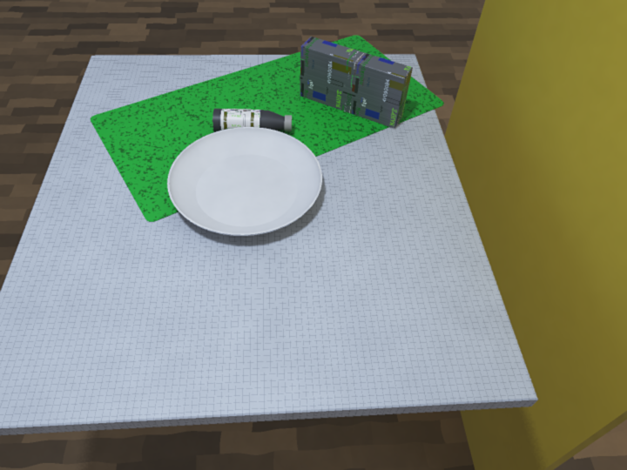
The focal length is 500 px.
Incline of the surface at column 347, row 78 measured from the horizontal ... 90 deg
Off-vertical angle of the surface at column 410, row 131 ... 90 deg
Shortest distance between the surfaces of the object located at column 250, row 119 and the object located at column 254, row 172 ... 0.6 centimetres
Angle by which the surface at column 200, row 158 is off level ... 31 deg
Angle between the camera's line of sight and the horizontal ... 50 deg
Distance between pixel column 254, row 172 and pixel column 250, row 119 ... 11.0 centimetres
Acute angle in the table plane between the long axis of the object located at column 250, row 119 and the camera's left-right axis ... 0 deg
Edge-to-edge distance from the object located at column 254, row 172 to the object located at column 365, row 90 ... 15.8 centimetres
